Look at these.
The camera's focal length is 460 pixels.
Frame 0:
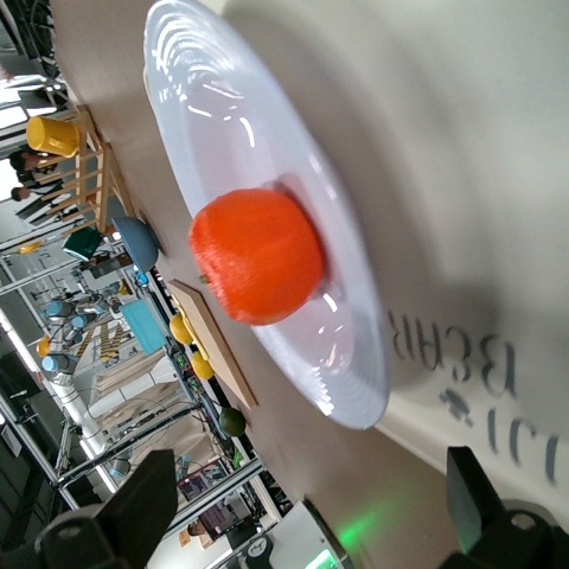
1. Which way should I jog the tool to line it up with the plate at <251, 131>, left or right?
left
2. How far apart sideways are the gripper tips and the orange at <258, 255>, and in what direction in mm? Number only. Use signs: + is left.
+29
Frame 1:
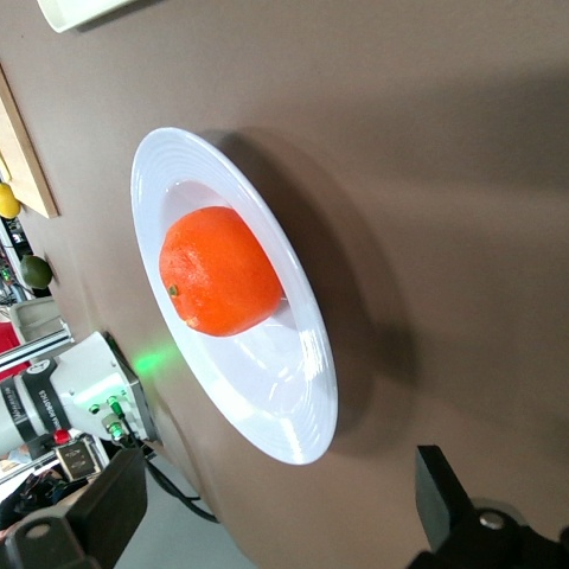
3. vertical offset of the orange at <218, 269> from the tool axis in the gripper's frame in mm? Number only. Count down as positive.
-59
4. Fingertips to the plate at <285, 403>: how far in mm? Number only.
128
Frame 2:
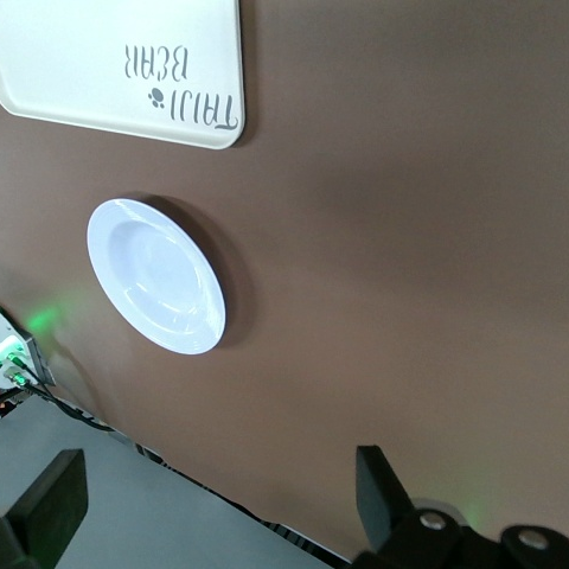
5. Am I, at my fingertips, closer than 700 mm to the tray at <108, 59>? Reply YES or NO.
YES.
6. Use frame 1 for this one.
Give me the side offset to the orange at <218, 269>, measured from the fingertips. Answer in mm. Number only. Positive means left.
+37
